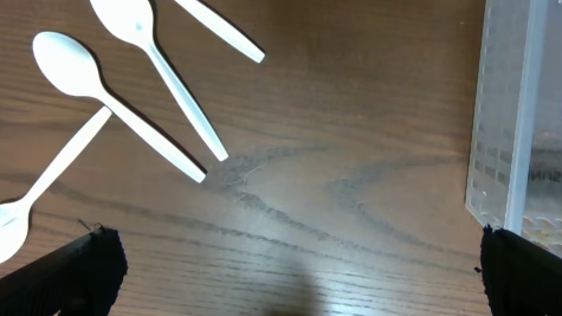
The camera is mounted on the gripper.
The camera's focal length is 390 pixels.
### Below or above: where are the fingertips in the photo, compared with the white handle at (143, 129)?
below

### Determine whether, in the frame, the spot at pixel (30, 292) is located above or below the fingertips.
below

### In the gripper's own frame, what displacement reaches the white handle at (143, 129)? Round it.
left by 0.12 meters, down by 0.07 meters and forward by 0.18 meters

